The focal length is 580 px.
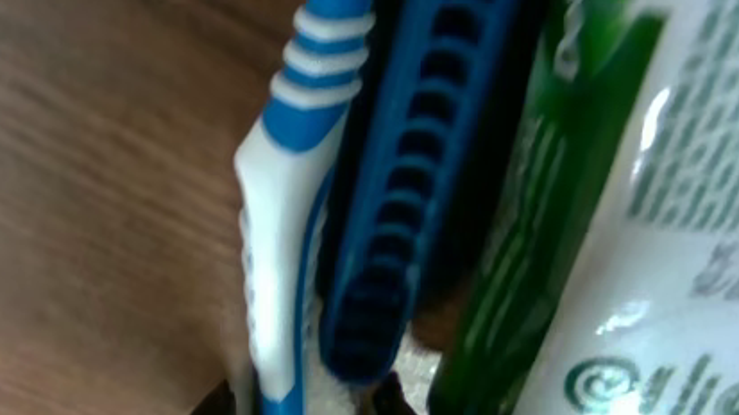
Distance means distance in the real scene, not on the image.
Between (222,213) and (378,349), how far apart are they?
28 mm

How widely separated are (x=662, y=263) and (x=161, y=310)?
0.07 meters

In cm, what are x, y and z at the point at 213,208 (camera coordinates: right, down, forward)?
(-2.2, 0.0, 8.0)

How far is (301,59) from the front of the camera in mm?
61

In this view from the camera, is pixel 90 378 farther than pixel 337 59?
Yes

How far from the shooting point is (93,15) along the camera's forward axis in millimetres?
66

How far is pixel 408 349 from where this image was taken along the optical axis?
0.310 ft

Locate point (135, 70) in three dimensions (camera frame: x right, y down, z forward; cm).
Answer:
(-2.9, -1.7, 7.0)

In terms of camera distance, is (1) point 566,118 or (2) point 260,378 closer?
(1) point 566,118

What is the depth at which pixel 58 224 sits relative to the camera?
0.08m

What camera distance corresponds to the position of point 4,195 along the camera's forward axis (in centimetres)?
7.5

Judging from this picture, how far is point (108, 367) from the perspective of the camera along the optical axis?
0.295ft

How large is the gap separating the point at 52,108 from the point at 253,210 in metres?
0.03

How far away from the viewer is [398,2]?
65 mm

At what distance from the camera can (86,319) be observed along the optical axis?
3.36 inches

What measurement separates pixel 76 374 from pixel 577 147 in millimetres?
82
